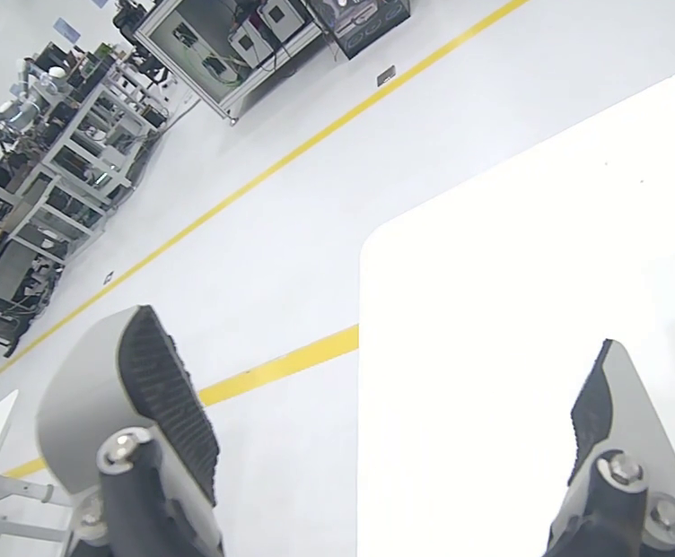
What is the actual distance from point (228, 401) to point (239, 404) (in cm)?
8.2

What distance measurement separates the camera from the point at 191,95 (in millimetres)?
5219

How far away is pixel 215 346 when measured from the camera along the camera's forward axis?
207.7 centimetres

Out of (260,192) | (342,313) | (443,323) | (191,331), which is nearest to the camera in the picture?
(443,323)

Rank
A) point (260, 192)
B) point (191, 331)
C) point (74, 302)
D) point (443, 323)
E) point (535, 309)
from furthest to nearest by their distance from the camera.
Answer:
point (74, 302) → point (260, 192) → point (191, 331) → point (443, 323) → point (535, 309)

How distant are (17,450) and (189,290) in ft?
6.136

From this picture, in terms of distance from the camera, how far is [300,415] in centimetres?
148.2

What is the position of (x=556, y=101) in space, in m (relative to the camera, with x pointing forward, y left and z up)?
(1.483, -0.765, 0.624)

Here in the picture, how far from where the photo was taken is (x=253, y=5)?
3.270 m

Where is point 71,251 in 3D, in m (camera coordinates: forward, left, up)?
(5.114, 2.994, 0.297)

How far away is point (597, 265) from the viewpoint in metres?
0.433

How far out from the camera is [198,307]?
94.80 inches

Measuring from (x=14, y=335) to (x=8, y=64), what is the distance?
367.4 cm

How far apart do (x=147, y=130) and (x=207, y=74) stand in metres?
1.984

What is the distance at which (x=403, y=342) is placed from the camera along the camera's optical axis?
552 millimetres

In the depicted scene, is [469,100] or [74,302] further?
[74,302]

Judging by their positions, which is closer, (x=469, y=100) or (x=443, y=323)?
(x=443, y=323)

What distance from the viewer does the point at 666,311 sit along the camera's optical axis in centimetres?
36.5

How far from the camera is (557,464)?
35.7 cm

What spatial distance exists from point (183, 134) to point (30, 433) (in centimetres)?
297.6

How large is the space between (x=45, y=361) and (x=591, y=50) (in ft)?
13.998

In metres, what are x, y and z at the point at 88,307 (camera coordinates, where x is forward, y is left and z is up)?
(3.673, 2.038, -0.238)

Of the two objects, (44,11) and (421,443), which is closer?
(421,443)
